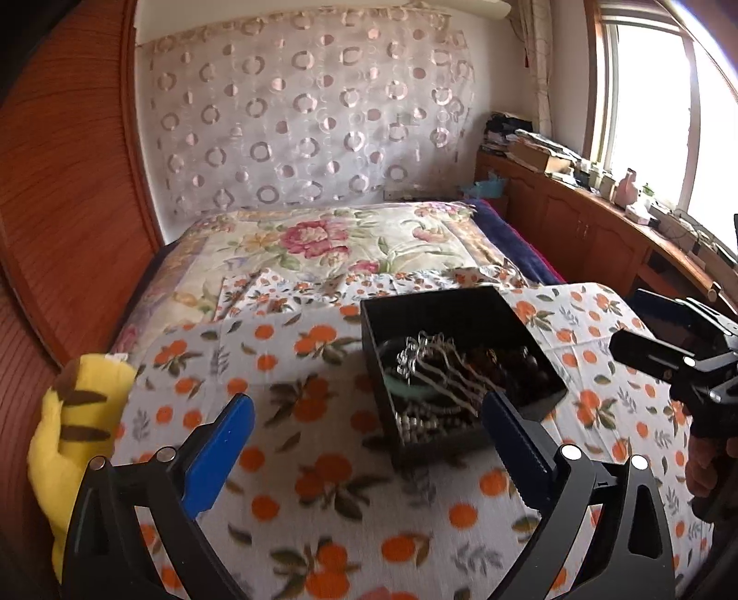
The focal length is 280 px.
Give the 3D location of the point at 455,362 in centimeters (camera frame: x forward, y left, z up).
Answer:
(24.2, -7.8, -4.3)

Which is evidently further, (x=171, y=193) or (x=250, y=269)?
(x=171, y=193)

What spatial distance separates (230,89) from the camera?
1253 mm

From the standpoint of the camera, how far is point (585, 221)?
110.1 centimetres

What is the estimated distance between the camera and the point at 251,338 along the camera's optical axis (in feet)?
0.919

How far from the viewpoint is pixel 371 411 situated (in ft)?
0.719

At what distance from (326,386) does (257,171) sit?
6.346 feet

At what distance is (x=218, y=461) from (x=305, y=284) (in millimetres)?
767

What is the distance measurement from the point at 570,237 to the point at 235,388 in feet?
5.443

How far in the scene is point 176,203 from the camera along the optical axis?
1639 millimetres

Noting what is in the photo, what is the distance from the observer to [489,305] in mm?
251

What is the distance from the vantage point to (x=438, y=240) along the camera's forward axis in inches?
40.70

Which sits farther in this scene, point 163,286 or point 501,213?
point 501,213

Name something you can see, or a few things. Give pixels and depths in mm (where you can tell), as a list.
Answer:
- floral bedspread [323,245]: 1005 mm
- silver hair comb [443,365]: 239 mm
- black open box [461,314]: 255 mm
- green bangle [406,388]
- yellow striped plush [79,425]
- orange-print cloth [300,462]: 186 mm

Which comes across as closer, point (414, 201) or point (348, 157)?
point (348, 157)

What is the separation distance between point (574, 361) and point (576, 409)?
0.210ft

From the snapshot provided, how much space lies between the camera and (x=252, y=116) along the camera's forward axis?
1.424 metres

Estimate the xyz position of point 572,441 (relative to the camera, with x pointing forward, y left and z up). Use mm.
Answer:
(182, -178, -111)
